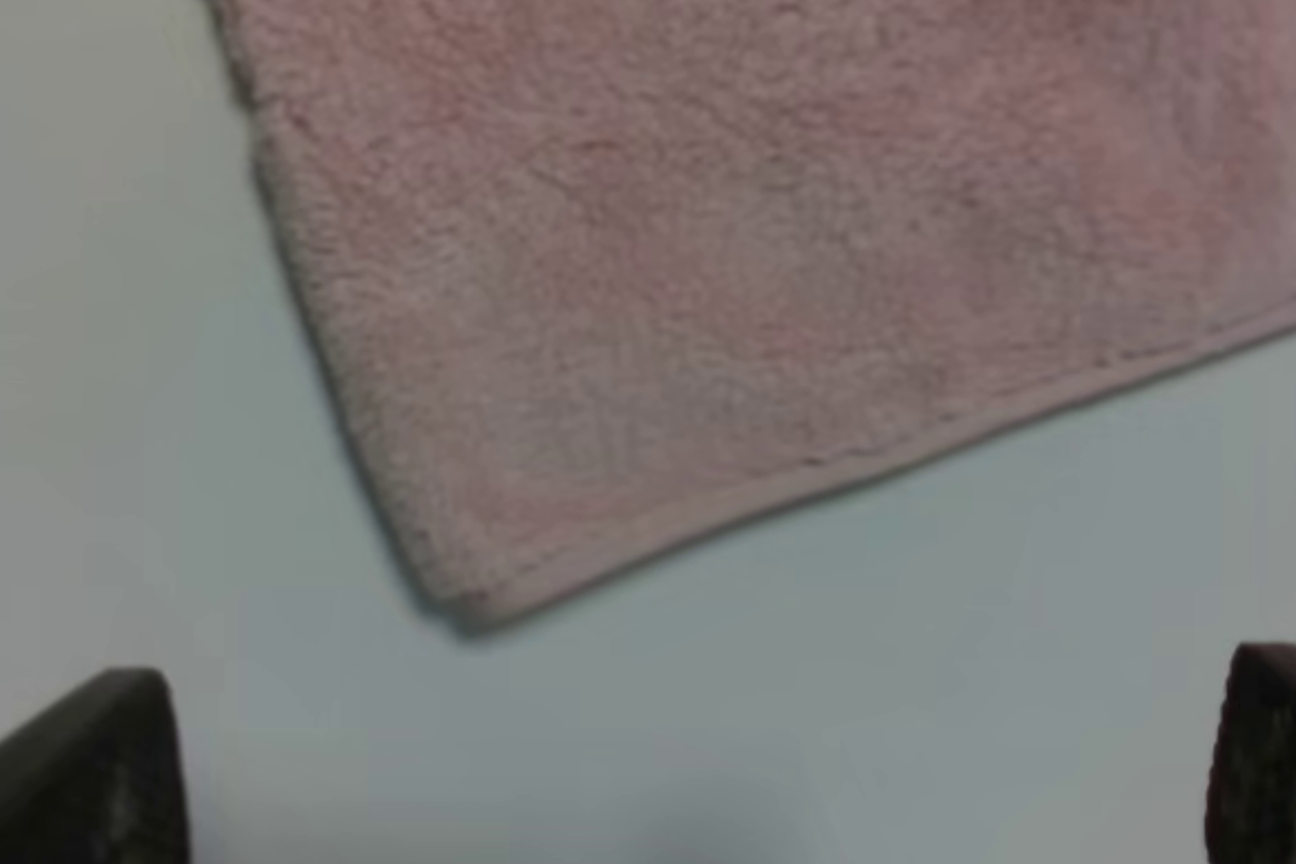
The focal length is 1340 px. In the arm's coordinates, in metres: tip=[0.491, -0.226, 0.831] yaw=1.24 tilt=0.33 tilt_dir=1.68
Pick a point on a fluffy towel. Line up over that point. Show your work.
Fluffy towel: pixel (709, 197)
Where the gripper would land: (512, 497)
Error right in the image ≈ 0.032 m
Error up in the image ≈ 0.042 m
Image right, in the arm's axes = (cos(yaw), sin(yaw)) = (cos(1.24), sin(1.24)) = (0.325, 0.946)
Image up, in the arm's axes = (-sin(yaw), cos(yaw)) = (-0.946, 0.325)
Move = error right · image right + error up · image up = 0.032 · (0.325, 0.946) + 0.042 · (-0.946, 0.325) = (-0.029, 0.044) m
New position = tip + move = (0.491, -0.226) + (-0.029, 0.044) = (0.462, -0.182) m
Length of the move = √((-0.029)² + 0.044²) = 0.053 m
Lined up before moving (within 0.02 m)? 0.053 ≥ 0.02, so no
